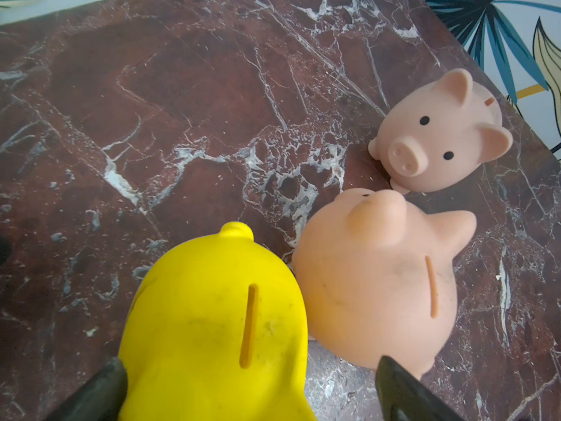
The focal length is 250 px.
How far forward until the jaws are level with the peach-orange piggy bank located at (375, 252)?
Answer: Around 6.4 cm forward.
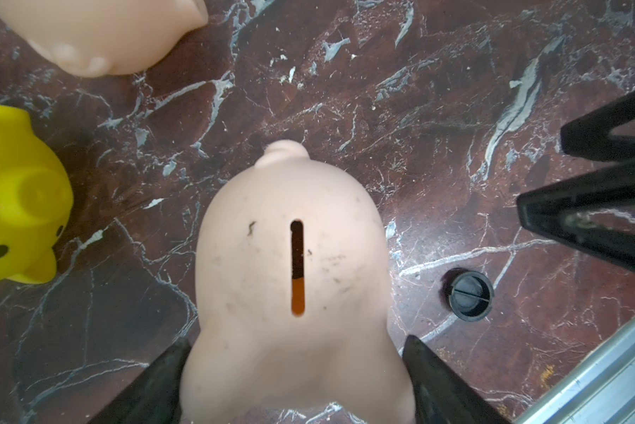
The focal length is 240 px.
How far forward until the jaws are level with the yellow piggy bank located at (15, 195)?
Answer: Around 5.0 cm forward.
